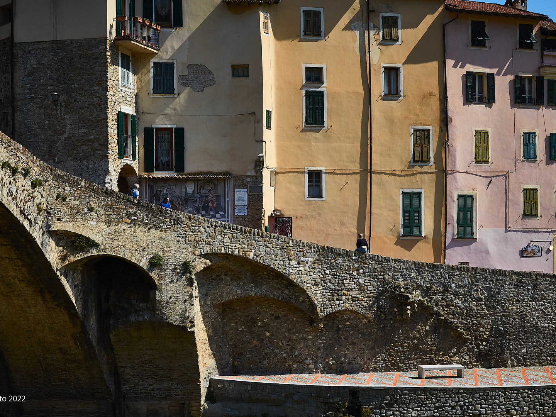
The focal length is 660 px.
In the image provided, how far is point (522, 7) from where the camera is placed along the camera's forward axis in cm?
3547

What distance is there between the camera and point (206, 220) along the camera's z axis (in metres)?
22.8

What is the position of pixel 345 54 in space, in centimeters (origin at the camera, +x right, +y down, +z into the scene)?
(324, -742, 3160)

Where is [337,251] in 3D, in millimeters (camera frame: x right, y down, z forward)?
(2274, 1655, 25022)

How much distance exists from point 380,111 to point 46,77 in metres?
15.4

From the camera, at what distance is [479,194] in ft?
109

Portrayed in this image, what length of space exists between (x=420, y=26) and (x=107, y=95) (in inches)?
611

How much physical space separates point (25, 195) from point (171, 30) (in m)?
13.4

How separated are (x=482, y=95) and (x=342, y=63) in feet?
25.1

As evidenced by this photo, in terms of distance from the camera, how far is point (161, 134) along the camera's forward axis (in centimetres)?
3019

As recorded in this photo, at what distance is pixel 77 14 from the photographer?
28.4m

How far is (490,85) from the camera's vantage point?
33.4 m

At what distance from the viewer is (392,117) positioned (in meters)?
32.1

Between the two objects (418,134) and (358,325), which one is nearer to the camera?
(358,325)

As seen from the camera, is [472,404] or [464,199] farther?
[464,199]

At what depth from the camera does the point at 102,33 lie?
28200 millimetres

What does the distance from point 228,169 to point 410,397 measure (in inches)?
505

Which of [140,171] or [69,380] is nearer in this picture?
[69,380]

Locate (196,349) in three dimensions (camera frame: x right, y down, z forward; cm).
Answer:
(-285, 493, 2300)

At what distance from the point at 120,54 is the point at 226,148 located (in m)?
6.17

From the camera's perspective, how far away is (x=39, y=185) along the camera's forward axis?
20102 millimetres
